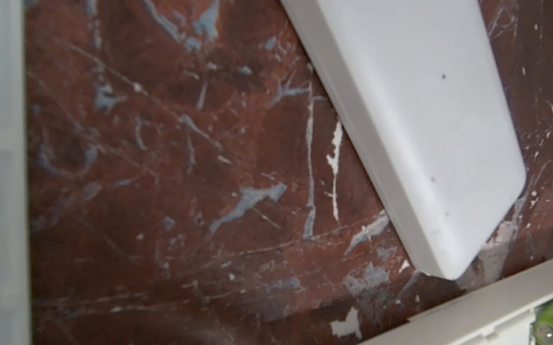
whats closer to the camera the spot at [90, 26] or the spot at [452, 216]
the spot at [90, 26]

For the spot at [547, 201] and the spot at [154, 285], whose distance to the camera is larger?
the spot at [547, 201]

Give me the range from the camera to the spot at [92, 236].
approx. 0.083 m

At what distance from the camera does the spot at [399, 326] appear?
approx. 0.123 m

